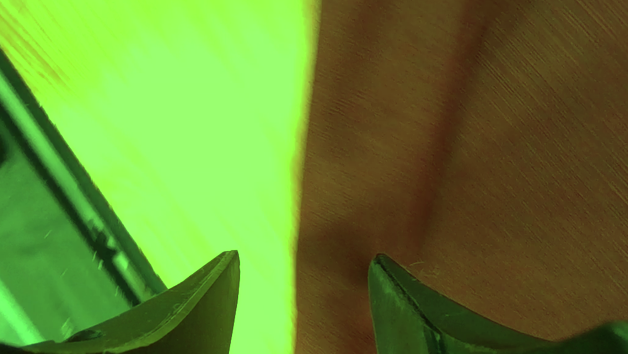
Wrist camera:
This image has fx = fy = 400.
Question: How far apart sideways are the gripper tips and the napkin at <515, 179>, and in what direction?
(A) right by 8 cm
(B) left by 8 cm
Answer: A

